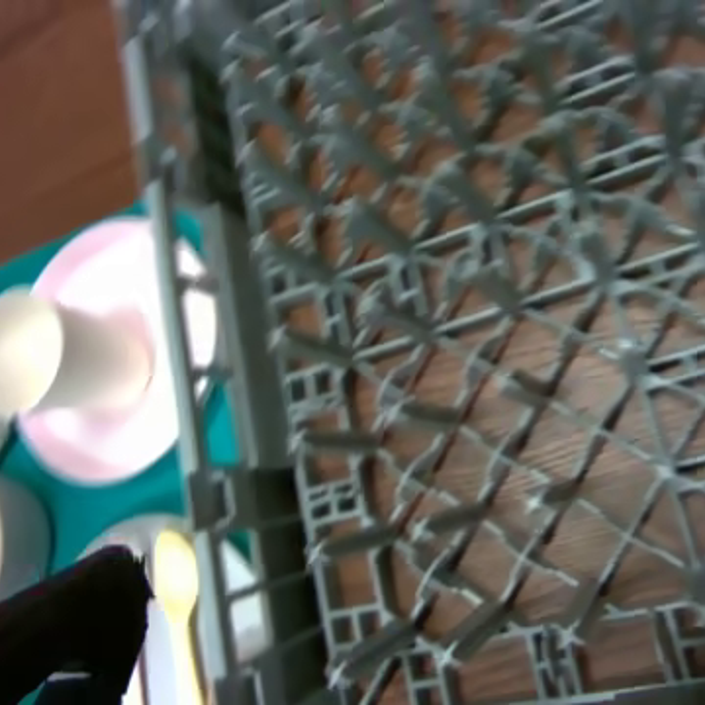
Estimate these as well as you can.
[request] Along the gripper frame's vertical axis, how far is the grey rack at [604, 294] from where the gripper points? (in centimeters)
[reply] It's 4.4 cm down.
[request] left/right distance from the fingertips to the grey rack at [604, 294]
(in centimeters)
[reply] 8.6 cm to the right, more or less.
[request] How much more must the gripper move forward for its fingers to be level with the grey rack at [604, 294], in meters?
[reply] The grey rack at [604, 294] is 0.253 m ahead.
